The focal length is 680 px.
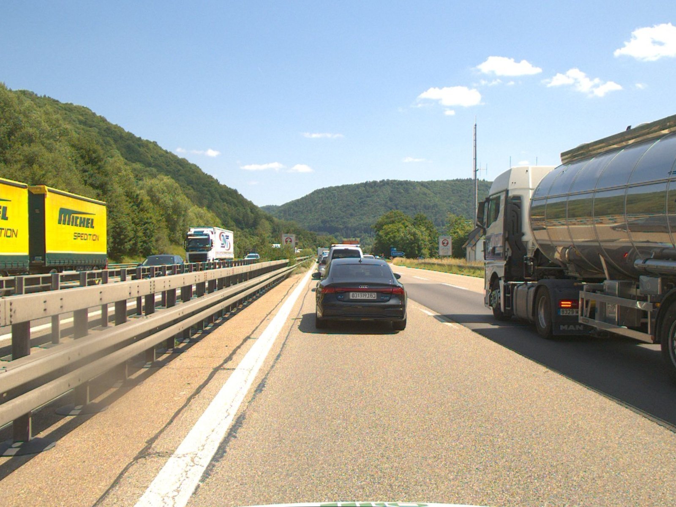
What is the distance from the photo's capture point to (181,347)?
437 inches

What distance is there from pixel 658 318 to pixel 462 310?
923cm

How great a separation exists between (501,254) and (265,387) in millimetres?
9932

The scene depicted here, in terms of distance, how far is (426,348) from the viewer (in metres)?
11.3

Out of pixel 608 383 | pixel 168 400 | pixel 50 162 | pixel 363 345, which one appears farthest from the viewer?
pixel 50 162

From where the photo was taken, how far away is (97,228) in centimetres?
3288

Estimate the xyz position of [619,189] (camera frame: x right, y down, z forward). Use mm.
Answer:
(4212, -906, 10210)

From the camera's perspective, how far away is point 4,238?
2324 centimetres

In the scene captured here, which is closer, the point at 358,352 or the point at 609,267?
the point at 358,352

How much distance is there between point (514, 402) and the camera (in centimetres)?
731

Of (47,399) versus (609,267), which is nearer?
(47,399)

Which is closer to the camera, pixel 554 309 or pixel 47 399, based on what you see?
pixel 47 399

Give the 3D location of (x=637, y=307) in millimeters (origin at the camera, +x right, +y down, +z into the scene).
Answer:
(4315, 737, 9822)

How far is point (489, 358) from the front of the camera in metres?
10.3

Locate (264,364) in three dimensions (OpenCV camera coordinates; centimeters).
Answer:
(-101, 146, 946)

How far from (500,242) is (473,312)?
2.59m

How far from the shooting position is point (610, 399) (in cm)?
731

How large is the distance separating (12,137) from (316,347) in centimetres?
6198

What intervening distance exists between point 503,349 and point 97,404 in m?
6.93

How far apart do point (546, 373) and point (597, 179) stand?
3.82 metres

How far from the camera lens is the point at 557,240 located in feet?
43.4

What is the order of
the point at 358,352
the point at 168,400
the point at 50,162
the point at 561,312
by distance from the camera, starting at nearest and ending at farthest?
the point at 168,400 < the point at 358,352 < the point at 561,312 < the point at 50,162

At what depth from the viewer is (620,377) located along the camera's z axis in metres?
8.78
